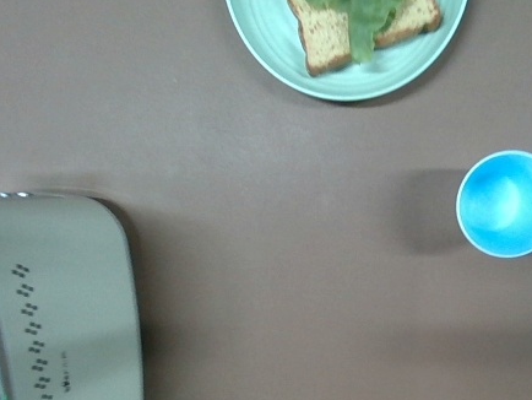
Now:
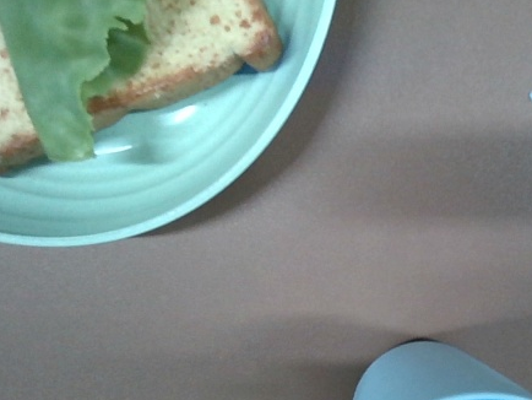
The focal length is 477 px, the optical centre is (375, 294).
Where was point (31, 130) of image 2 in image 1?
[343, 53]
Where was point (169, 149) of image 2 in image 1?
[386, 66]
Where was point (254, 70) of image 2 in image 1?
[427, 31]
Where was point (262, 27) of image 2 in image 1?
[437, 12]
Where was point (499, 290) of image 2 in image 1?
[529, 133]
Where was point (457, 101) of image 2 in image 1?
[510, 45]
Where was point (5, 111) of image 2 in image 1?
[333, 46]
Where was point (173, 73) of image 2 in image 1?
[401, 30]
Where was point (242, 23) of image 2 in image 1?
[429, 11]
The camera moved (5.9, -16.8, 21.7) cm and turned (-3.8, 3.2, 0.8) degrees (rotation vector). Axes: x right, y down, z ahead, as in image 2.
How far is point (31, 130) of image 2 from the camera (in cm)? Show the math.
In image 1: (343, 53)
Lens distortion: small
With the camera's turn undone = (343, 53) rotated by (3.8, -3.2, -0.8) degrees = (311, 11)
Parallax in x = 311 - 31 = 280 px
Pixels from centre = 311 - 375 = -64 px
Depth = (focal length * move right - pixels from centre * move ahead) / parallax = (477 * 5.9 - (-64) * 21.7) / 280 = (2814.3 - (-1388.8)) / 280 = 4203.1 / 280 = 15.0 cm
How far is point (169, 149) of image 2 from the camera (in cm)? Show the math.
In image 1: (386, 66)
Lens distortion: small
With the camera's turn undone = (386, 66) rotated by (3.8, -3.2, -0.8) degrees = (356, 26)
Parallax in x = 356 - 169 = 187 px
Pixels from centre = 356 - 375 = -19 px
Depth = (focal length * move right - pixels from centre * move ahead) / parallax = (477 * 5.9 - (-19) * 21.7) / 187 = (2814.3 - (-412.3)) / 187 = 3226.6 / 187 = 17.3 cm
